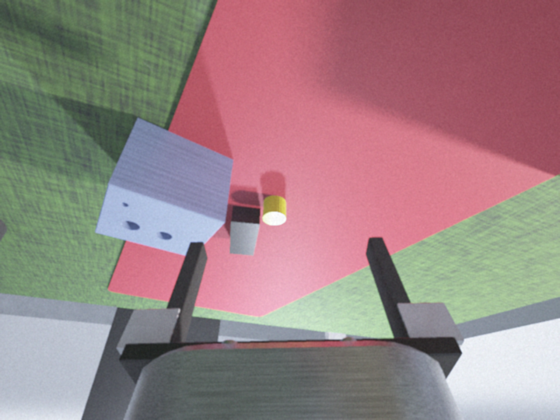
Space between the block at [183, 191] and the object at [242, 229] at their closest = 24mm
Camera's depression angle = 35°
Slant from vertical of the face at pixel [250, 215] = 0°
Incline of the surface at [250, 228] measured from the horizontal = 0°
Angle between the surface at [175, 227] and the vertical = 90°
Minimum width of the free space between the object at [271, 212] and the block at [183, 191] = 42mm
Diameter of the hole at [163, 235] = 11mm
